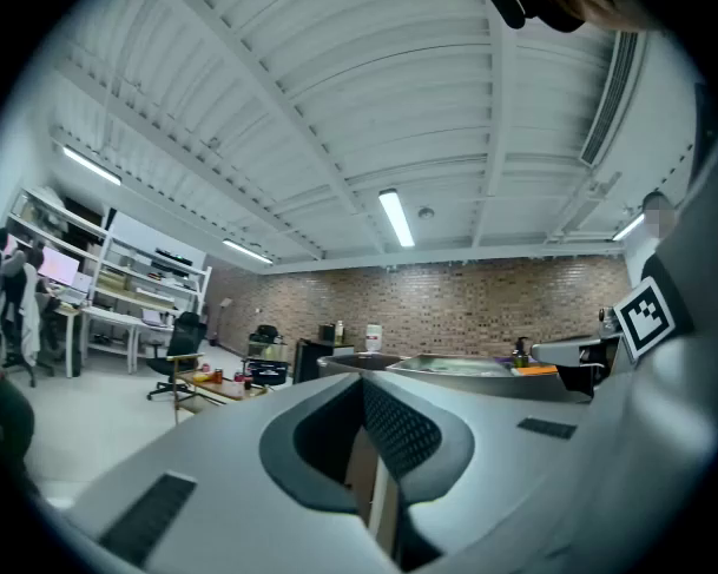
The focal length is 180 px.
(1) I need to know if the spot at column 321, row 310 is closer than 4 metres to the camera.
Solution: no
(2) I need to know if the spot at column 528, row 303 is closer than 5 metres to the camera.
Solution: yes
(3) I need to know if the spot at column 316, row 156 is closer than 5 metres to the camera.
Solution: yes
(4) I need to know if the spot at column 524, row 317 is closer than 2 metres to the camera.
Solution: no
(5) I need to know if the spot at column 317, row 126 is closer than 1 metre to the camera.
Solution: no
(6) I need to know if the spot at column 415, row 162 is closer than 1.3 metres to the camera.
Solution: no
